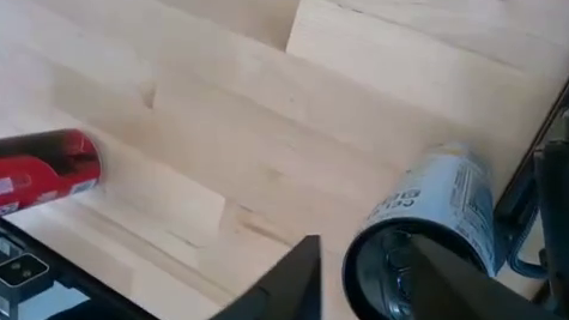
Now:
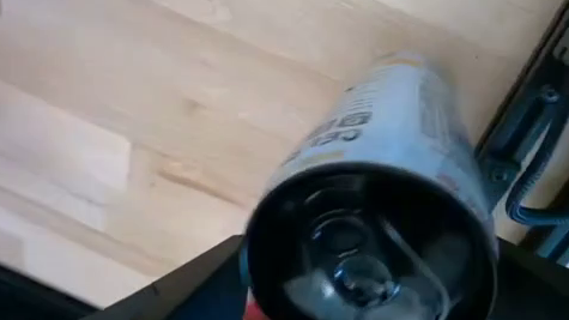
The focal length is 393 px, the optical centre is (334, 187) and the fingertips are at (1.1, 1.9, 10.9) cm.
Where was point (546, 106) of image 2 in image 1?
[536, 187]
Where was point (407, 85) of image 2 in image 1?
[448, 171]
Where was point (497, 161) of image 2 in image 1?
[505, 226]
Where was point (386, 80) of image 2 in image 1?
[433, 167]
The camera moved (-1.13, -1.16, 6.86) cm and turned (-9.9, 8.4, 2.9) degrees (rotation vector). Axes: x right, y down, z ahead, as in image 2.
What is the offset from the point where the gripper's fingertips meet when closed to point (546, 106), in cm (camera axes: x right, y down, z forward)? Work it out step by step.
In image 1: (536, 187)
Lens distortion: small
With the camera's turn undone = (536, 187) rotated by (9.9, -8.4, -2.9) degrees = (468, 112)
Shift in x = 468 - 546 = -78 px
Pixels from centre = 468 - 334 = 134 px
Depth = (focal length × move right - pixels from centre × move ahead) / shift = (393 × (-1.13) - 134 × 6.86) / (-78) = (-444.09 - 919.24) / (-78) = -1363.33 / (-78) = 17.5 cm
Right of the camera ≈ 9.6 cm
Down from the camera ≈ -3.7 cm
From the fingertips = (right, down, depth) - fingertips = (9.6, -3.7, 17.5) - (1.1, 1.9, 10.9) = (8.5, -5.6, 6.6) cm
Between the fingers? no
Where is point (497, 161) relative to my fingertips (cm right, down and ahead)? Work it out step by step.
In image 1: (505, 226)
Lens distortion: small
With the camera's turn undone = (505, 226) rotated by (9.9, -8.4, -2.9) degrees = (440, 151)
Shift in x = 440 - 497 = -57 px
Pixels from centre = 440 - 334 = 106 px
Depth = (focal length × move right - pixels from centre × move ahead) / shift = (393 × (-1.13) - 106 × 6.86) / (-57) = (-444.09 - 727.16) / (-57) = -1171.25 / (-57) = 20.5 cm
Right of the camera = (x - centre x) × depth / focal length = (497 - 334) × 20.5 / 393 = 8.5 cm
Down from the camera = (y - centre y) × depth / focal length = (161 - 187) × 20.5 / 393 = -1.4 cm
From the fingertips = (right, down, depth) - fingertips = (8.5, -1.4, 20.5) - (1.1, 1.9, 10.9) = (7.4, -3.3, 9.6) cm
Between the fingers? no
